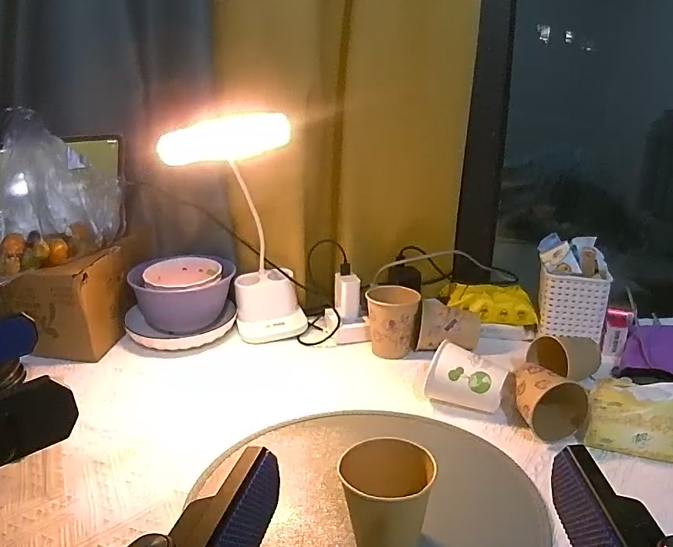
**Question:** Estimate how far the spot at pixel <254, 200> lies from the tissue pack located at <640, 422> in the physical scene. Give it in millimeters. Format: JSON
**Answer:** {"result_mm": 579}

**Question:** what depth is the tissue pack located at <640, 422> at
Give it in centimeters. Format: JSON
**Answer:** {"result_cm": 38.8}

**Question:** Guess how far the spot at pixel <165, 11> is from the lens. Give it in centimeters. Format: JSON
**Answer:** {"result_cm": 60.4}

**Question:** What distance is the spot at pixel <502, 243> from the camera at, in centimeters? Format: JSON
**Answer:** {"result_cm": 78.5}

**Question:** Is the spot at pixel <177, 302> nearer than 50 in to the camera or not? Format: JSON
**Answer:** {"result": true}

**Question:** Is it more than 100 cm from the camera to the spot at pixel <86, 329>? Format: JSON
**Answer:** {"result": false}

